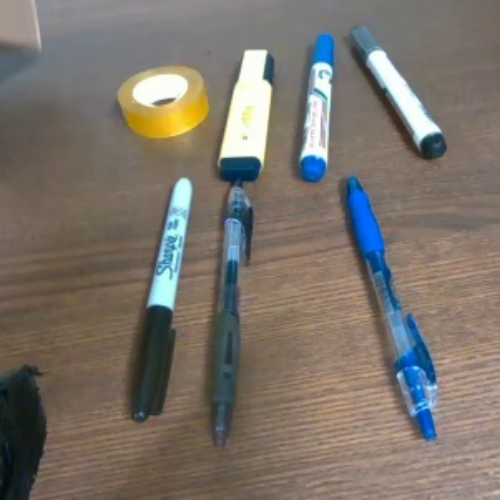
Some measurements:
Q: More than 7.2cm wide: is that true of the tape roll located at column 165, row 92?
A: Nope
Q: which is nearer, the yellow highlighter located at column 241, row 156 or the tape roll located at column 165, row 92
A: The yellow highlighter
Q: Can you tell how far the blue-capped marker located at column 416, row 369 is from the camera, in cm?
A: 22.2cm
